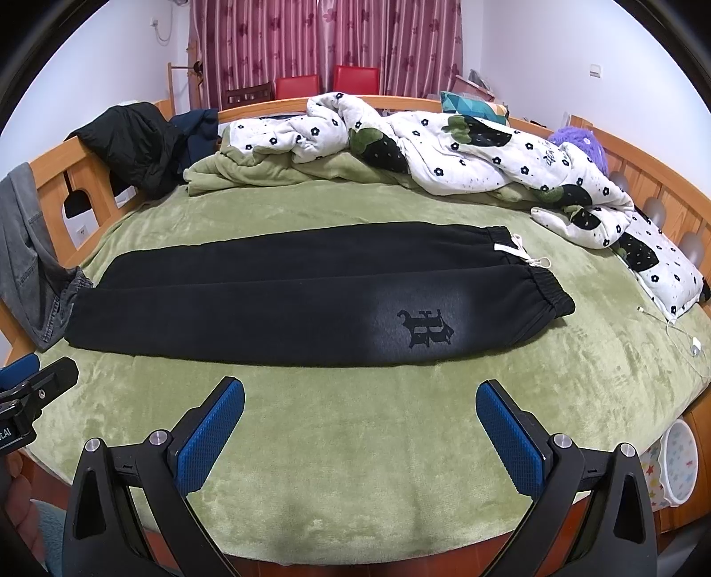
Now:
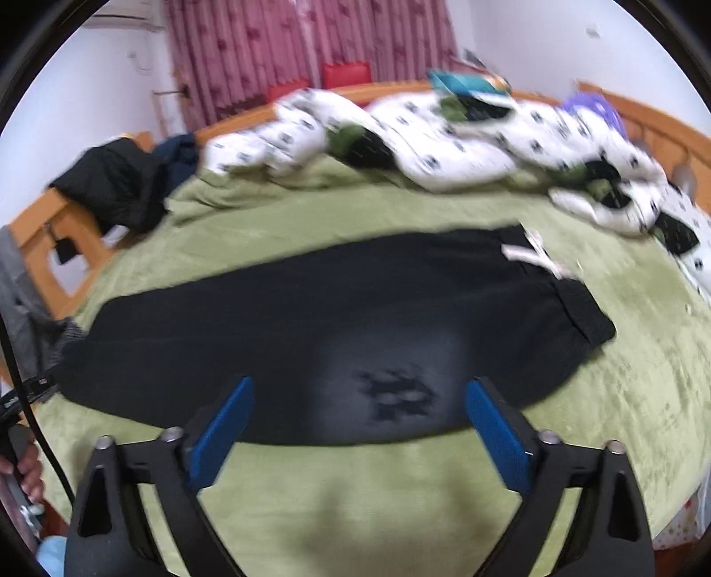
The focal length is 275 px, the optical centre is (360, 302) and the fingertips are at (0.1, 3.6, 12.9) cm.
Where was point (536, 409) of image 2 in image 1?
[518, 350]
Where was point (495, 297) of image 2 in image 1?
[488, 271]
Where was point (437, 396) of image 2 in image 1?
[454, 331]
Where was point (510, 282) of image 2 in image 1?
[497, 266]
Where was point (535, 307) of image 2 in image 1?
[516, 284]
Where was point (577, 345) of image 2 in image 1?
[546, 312]
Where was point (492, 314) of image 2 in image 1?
[486, 282]
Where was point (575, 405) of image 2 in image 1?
[546, 352]
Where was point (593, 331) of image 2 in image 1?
[558, 304]
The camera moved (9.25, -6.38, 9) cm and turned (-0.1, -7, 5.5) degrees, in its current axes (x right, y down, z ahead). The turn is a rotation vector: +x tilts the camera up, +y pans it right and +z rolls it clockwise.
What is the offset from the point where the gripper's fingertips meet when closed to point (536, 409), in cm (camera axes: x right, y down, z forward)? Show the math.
Match in image 1: (518, 350)
Lens distortion: too large to triangulate
Estimated depth: about 22.0 cm
Right of the camera: about 17.7 cm
Down from the camera: about 10.8 cm
Offset = (right, down, depth) - fingertips = (17.7, 10.8, 22.0) - (0.1, 3.6, 12.9) = (17.6, 7.2, 9.1) cm
Would the fingertips close on that exact spot? no
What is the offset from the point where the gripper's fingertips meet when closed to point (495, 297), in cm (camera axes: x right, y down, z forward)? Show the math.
Match in image 1: (488, 271)
Lens distortion: too large to triangulate
Estimated depth: about 27.3 cm
Right of the camera: about 14.6 cm
Down from the camera: about -0.6 cm
Offset = (right, down, depth) - fingertips = (14.6, -0.6, 27.3) - (0.1, 3.6, 12.9) = (14.5, -4.2, 14.4) cm
Would the fingertips close on that exact spot? no
